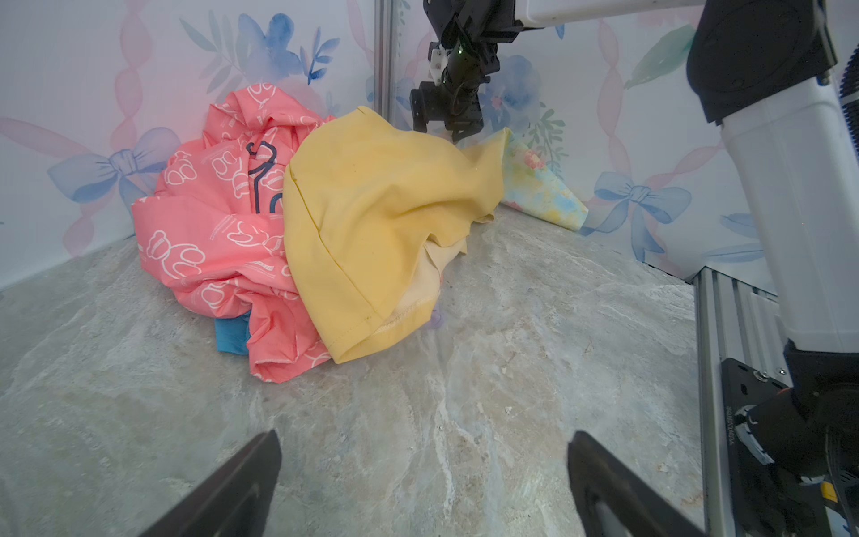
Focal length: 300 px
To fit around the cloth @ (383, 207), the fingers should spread 20.8 centimeters.
